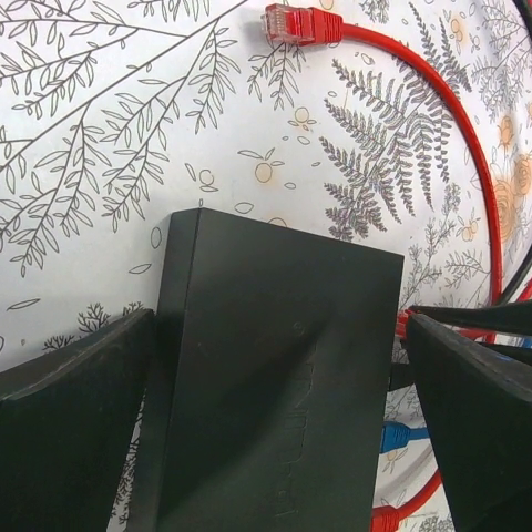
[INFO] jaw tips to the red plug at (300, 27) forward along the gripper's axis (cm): 10.7
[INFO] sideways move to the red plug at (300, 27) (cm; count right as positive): +0.8
